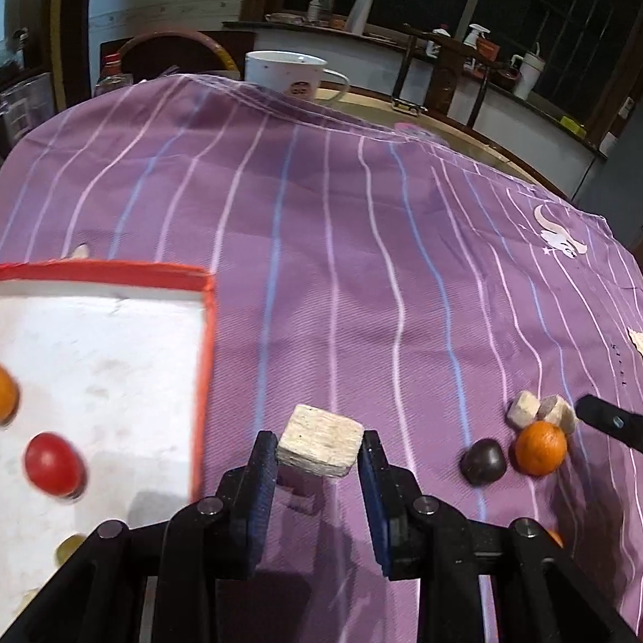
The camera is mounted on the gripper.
Input: If every pixel's y is replaced by the image height minus y, which side of the pale cream chunk at [320, 440] does the plum at [483, 462] land on, right or left? Format: JSON
Output: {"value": "right"}
Input: Sweeping the plum at [483, 462] away from the white mug at [286, 73] means moving it which way in the image, left or right? Format: JSON
Output: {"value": "right"}
Input: If a depth image from this camera shows near things brighter, would the pale cream chunk at [320, 440] appear darker than the plum at [483, 462]? Format: JSON
Output: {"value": "no"}
